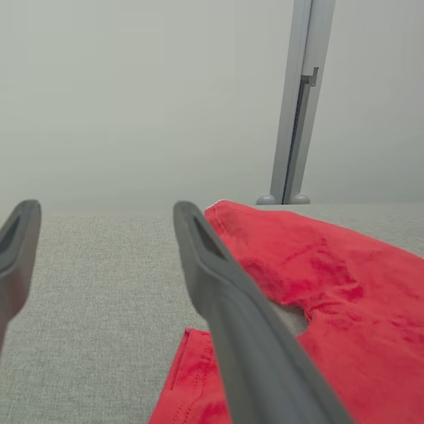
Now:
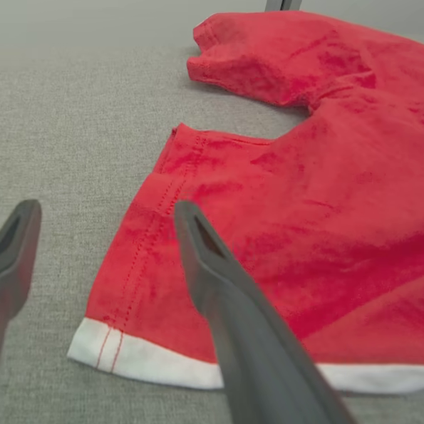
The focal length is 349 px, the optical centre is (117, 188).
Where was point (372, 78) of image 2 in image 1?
[358, 288]
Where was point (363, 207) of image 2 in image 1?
out of view
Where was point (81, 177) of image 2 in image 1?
[105, 378]
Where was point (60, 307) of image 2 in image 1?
out of view
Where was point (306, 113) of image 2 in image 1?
[304, 317]
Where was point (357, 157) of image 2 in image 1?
[345, 381]
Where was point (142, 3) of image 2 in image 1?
[162, 162]
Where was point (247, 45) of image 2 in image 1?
[248, 246]
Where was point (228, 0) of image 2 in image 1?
[238, 159]
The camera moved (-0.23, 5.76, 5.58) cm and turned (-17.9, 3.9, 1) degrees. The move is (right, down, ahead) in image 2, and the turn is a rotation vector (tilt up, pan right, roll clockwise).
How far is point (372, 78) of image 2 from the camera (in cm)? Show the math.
Same point in image 1: (358, 288)
Lens distortion: too large to triangulate
Depth: about 21.1 cm
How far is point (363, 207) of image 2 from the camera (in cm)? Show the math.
Same point in image 1: out of view, so can't triangulate
Depth: about 15.5 cm
